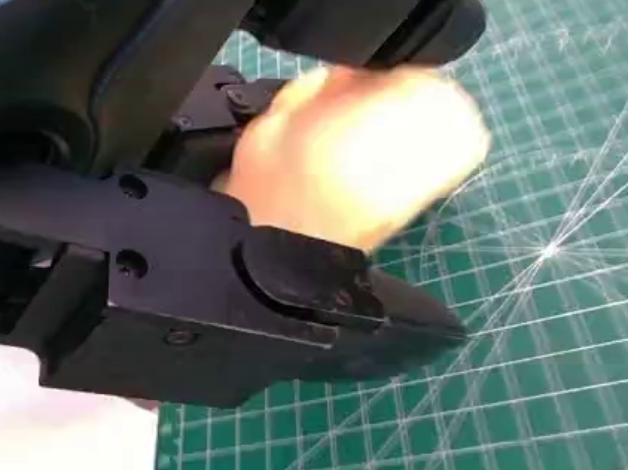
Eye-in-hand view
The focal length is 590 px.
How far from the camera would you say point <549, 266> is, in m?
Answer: Maybe 0.158 m.
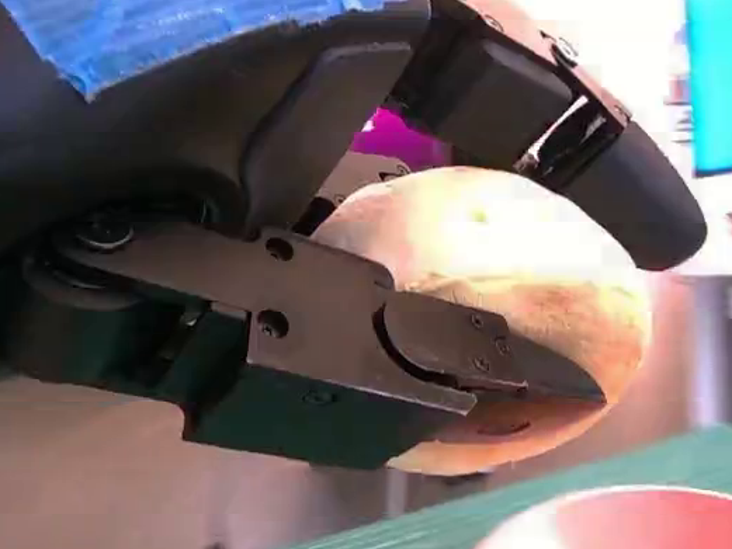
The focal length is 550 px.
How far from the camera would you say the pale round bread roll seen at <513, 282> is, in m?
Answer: Maybe 0.103 m.
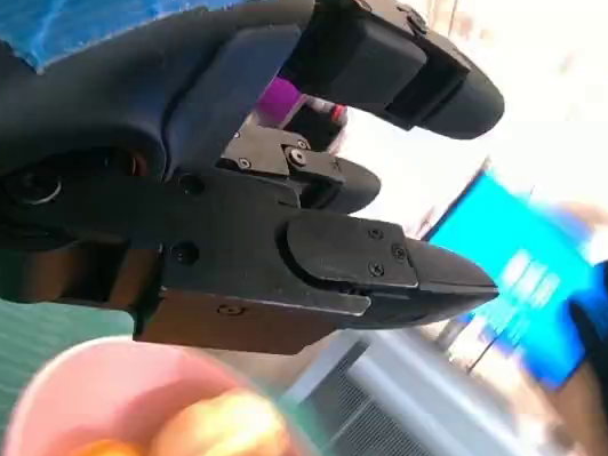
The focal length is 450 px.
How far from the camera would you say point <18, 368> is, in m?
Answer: Maybe 0.325 m.
